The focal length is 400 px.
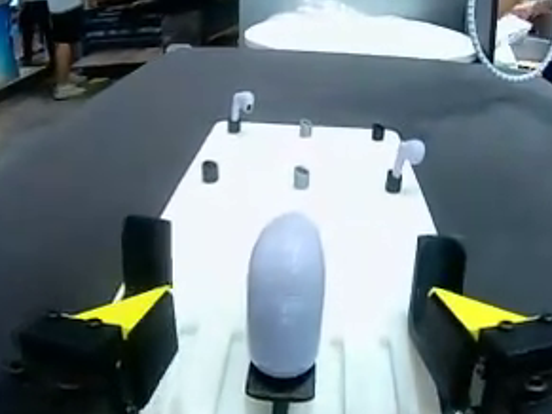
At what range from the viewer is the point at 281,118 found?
371mm

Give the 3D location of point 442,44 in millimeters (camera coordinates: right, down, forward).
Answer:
(414, -392, 867)

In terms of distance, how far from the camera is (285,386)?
111 mm

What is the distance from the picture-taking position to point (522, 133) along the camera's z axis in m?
0.349

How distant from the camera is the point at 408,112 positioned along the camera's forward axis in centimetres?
39.2

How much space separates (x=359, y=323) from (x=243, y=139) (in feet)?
0.643

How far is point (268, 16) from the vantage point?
4.203ft

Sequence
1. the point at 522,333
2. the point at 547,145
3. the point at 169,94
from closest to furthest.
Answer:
1. the point at 522,333
2. the point at 547,145
3. the point at 169,94

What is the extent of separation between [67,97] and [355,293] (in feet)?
9.798

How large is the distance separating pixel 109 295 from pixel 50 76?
147.26 inches

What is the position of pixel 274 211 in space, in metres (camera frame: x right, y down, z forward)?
(-0.001, 0.003, 0.228)

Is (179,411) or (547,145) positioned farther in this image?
(547,145)

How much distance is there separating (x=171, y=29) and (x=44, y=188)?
1614 mm

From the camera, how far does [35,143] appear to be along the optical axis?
31.8cm

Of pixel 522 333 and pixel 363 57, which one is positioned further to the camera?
pixel 363 57

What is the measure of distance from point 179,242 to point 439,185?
179 mm

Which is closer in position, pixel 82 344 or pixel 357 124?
pixel 82 344

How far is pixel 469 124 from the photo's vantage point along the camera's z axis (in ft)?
1.212

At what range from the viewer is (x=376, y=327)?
0.512 ft

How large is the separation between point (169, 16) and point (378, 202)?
1.692 metres

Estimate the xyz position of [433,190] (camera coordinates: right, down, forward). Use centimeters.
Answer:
(10.8, -0.9, 25.9)

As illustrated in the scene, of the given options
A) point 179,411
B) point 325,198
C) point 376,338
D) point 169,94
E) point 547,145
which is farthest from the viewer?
point 169,94

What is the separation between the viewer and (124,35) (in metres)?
2.705
